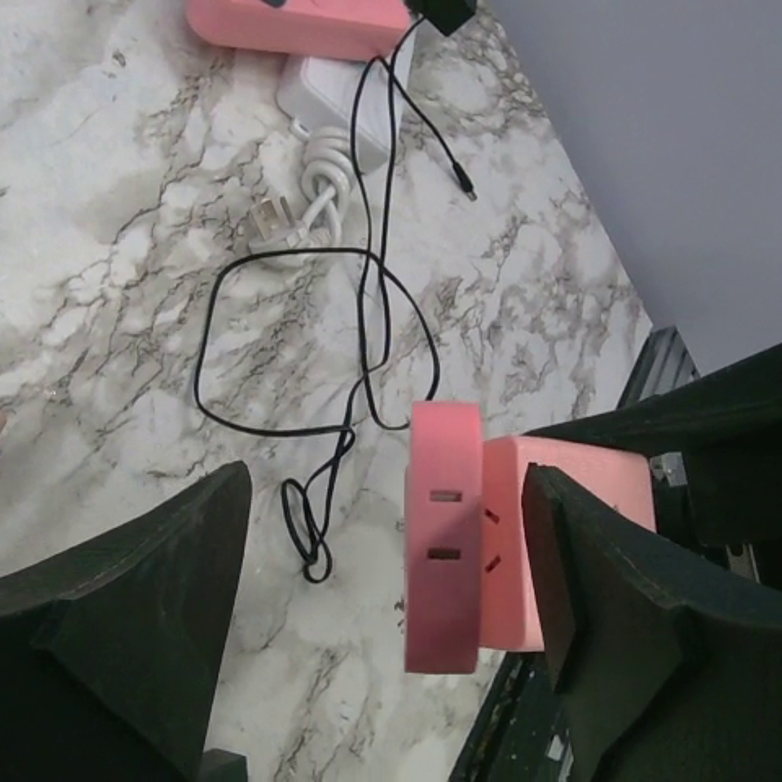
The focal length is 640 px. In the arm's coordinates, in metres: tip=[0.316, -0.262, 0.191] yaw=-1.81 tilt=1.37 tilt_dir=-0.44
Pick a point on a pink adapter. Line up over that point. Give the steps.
Pink adapter: at (360, 31)
Going straight down, the gripper lands at: (111, 564)
Offset right in the image ≈ 0.059 m
Offset up in the image ≈ 0.308 m
Image right, in the arm's axes = (cos(yaw), sin(yaw)) = (cos(-1.81), sin(-1.81)) = (-0.237, -0.972)
Image up, in the arm's axes = (-sin(yaw), cos(yaw)) = (0.972, -0.237)
Move = offset right × image right + offset up × image up = 0.059 × (-0.237, -0.972) + 0.308 × (0.972, -0.237) = (0.285, -0.130) m
Target = tip + move = (0.316, -0.262) + (0.285, -0.130) = (0.601, -0.392) m
Length of the move = √(0.285² + (-0.130)²) = 0.313 m
Lined up before moving (within 0.02 m)? 0.313 ≥ 0.02, so no
